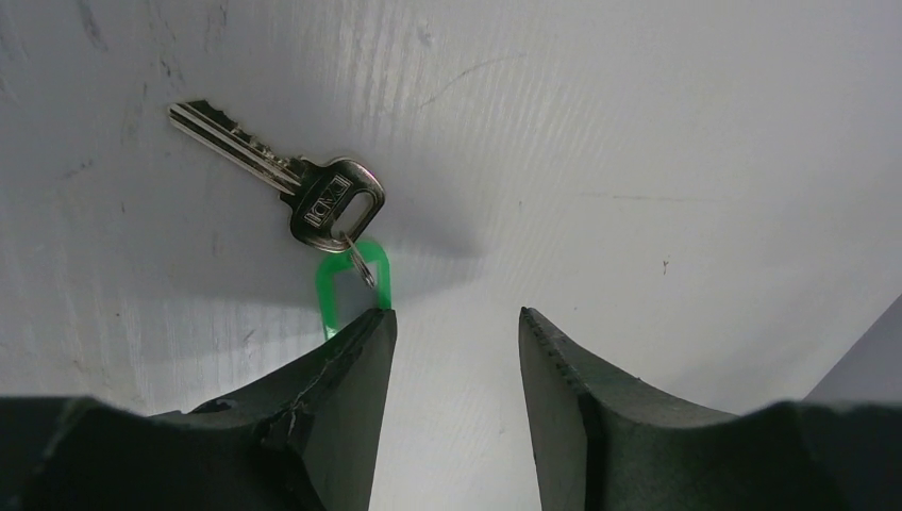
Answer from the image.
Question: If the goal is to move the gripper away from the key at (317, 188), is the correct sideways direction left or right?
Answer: Right.

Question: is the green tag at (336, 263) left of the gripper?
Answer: Yes.

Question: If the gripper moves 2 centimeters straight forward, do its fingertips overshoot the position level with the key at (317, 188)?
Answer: Yes.

